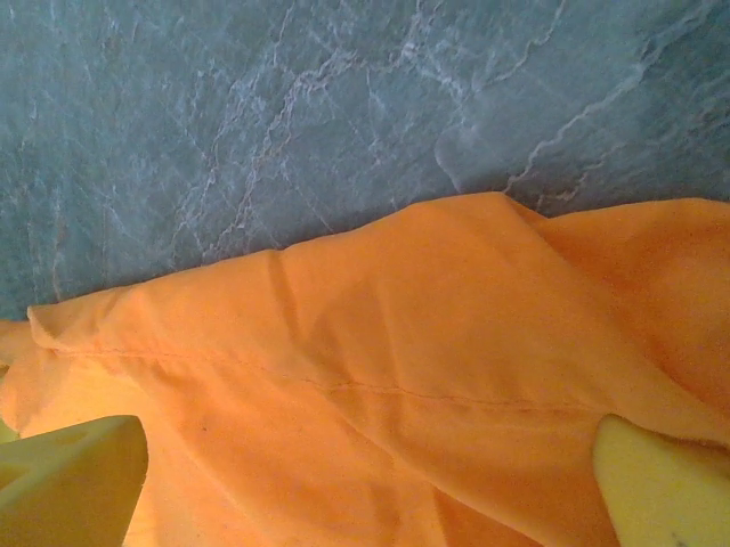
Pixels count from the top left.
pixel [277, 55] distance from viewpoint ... 12.3 cm.
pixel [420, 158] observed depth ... 10.9 cm.
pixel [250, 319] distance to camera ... 14.3 cm.
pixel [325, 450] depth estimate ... 14.0 cm.
